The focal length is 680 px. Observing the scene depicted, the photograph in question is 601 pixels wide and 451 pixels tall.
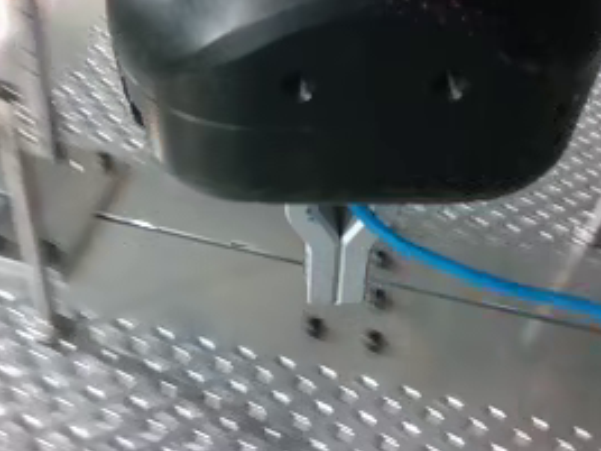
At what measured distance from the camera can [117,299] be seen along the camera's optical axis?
0.34 meters

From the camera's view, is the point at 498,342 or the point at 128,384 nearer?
the point at 128,384

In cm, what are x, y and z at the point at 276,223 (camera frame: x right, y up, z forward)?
(-1.4, 0.1, 39.8)

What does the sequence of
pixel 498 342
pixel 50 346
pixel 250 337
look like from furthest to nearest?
1. pixel 498 342
2. pixel 250 337
3. pixel 50 346

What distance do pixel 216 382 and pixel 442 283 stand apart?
0.14 m

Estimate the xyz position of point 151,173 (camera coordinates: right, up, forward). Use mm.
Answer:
(-91, 31, 413)

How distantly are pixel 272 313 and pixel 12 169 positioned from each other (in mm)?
147

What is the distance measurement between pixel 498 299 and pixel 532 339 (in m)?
0.03

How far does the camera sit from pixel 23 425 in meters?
0.28

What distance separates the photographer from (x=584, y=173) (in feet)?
1.59

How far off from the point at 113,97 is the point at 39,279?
20.5 cm

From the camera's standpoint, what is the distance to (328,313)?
0.35 m

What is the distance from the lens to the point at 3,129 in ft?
0.79

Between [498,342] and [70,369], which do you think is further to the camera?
[498,342]

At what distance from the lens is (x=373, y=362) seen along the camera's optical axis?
0.33 m

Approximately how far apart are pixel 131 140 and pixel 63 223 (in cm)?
8.7

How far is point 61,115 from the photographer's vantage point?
44.1 centimetres

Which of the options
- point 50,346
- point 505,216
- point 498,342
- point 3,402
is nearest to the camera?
point 3,402

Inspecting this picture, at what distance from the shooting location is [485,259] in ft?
1.32

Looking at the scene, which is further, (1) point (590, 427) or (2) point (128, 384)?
(1) point (590, 427)

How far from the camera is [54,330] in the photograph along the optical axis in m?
0.31

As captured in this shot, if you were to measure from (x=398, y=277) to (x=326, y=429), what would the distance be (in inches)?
4.33

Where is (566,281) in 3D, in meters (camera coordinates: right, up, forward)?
(0.154, -0.033, 0.399)
